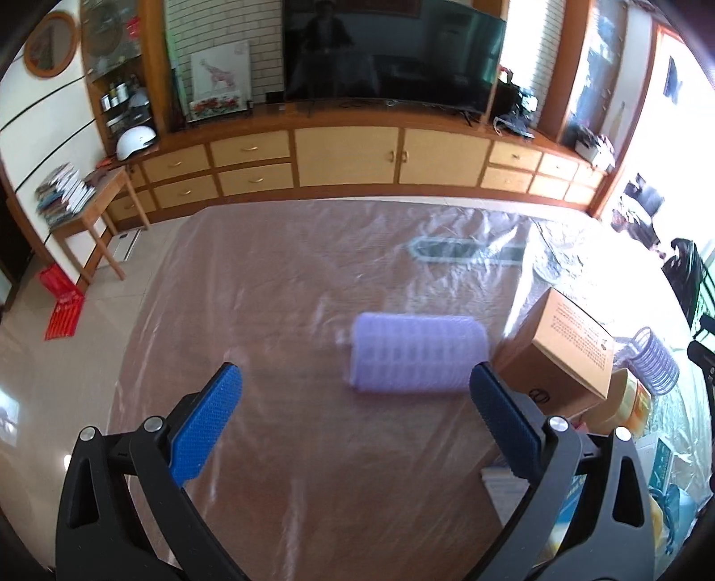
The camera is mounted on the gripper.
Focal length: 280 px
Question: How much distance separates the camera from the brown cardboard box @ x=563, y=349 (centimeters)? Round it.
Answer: Around 10 cm

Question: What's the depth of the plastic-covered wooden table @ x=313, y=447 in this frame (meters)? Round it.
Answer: Around 0.13 m

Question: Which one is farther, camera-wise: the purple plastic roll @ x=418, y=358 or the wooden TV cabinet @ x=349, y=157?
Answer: The wooden TV cabinet

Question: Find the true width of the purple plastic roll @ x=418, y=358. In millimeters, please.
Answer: Around 41 mm

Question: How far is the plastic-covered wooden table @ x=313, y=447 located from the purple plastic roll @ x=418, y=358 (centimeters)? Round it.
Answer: Around 7 cm

